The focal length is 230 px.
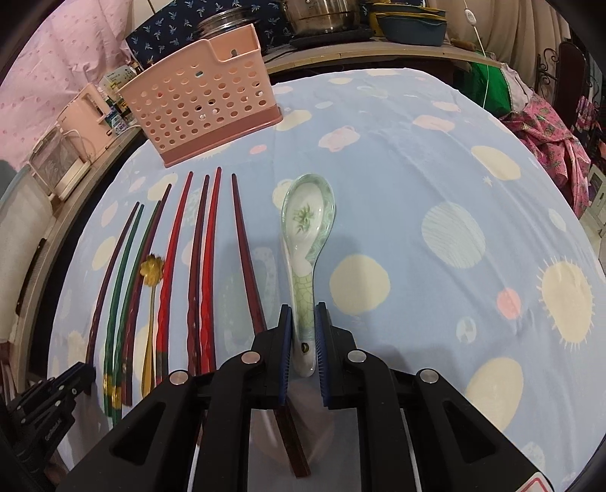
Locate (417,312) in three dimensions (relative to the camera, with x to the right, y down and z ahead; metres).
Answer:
(0.059, 0.031, 0.110)

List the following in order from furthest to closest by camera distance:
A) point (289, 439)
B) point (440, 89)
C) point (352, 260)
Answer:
point (440, 89)
point (352, 260)
point (289, 439)

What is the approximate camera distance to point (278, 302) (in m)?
0.13

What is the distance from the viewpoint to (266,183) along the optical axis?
0.636 feet

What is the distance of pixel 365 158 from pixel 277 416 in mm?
195

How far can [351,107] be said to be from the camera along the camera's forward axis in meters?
0.25

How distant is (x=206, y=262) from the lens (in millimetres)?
159

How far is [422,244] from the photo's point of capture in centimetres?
13.0

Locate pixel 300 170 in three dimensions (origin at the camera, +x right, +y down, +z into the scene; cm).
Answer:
(-0.3, -7.1, 19.2)

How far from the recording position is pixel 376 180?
0.543ft

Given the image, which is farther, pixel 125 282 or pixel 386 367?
pixel 125 282

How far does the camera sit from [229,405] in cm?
5.2

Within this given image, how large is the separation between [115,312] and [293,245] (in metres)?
0.18

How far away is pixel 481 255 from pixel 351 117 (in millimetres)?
203

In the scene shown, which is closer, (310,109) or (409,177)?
(409,177)

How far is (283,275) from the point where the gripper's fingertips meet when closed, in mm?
30

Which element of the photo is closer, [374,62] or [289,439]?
[289,439]

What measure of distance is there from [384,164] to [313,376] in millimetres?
162

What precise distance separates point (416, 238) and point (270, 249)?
9.3 cm

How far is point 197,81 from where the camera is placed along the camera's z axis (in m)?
0.20

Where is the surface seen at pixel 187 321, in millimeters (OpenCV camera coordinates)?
(-79, 45, 140)

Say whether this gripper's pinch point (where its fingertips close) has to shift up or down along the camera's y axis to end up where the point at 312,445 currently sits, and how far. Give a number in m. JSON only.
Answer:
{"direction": "down", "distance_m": 0.057}

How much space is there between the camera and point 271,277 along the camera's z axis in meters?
0.14

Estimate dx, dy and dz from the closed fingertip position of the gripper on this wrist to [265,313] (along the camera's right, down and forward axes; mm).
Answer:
(-24, -2, 2)

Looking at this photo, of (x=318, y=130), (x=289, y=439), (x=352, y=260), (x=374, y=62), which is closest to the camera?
(x=289, y=439)

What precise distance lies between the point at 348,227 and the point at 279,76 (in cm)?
55.8

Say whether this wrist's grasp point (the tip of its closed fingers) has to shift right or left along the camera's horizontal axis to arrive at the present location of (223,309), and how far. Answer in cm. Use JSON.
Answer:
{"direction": "left", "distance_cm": 5.2}
